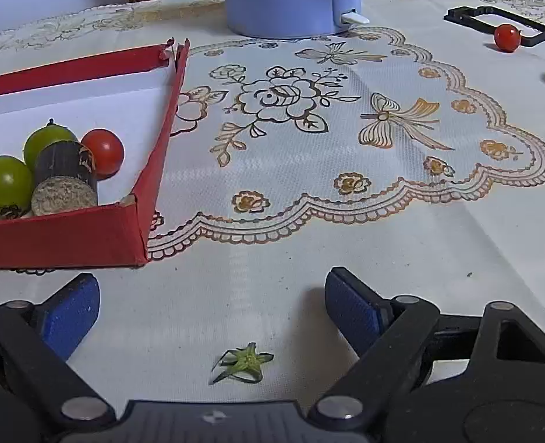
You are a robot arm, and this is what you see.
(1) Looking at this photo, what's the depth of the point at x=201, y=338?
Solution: 15 centimeters.
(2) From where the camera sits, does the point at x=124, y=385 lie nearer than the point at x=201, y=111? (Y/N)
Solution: Y.
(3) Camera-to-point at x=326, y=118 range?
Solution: 27 centimeters.
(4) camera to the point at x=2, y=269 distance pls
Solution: 18 centimeters.
